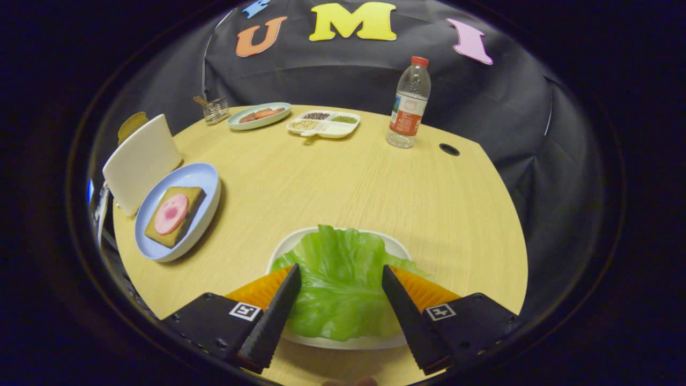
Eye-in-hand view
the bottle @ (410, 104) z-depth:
254 mm
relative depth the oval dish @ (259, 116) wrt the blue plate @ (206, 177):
188 mm
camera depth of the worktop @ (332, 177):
271 mm
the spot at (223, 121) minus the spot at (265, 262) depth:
319 mm
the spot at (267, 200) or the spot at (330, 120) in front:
the spot at (267, 200)
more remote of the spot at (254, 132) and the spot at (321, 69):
the spot at (321, 69)
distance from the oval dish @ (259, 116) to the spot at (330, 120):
230 mm
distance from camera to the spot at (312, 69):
495 mm
